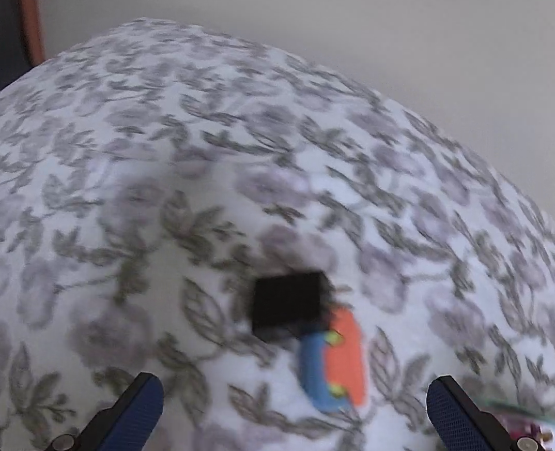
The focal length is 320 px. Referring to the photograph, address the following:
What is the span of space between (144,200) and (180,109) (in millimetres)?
147

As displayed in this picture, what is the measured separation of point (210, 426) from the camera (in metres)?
0.175

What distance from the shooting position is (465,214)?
1.064ft

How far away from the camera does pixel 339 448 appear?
0.175 meters

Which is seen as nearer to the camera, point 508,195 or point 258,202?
point 258,202

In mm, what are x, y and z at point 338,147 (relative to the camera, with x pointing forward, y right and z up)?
(351, 68, 90)

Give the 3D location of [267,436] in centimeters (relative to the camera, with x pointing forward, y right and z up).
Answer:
(17.6, -0.8, -13.8)

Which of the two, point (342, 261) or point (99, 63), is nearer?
point (342, 261)

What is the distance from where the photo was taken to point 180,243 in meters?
0.253

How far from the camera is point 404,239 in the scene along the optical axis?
0.932 feet

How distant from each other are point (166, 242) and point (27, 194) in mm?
187

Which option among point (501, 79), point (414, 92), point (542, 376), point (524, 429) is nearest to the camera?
point (524, 429)

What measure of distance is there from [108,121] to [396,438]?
0.440 metres

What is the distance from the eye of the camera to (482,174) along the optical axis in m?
0.380

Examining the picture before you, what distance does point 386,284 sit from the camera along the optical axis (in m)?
0.256

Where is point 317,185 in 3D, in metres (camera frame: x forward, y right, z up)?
(0.305, 0.038, 0.039)

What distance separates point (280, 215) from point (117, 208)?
5.92 inches

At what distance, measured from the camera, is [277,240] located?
0.267 m

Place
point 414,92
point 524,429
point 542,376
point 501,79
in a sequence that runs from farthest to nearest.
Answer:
point 414,92 > point 501,79 > point 542,376 > point 524,429

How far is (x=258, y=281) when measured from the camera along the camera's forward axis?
0.708 feet

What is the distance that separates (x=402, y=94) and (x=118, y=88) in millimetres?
414

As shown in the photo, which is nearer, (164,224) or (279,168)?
(164,224)

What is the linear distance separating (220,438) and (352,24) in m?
0.535
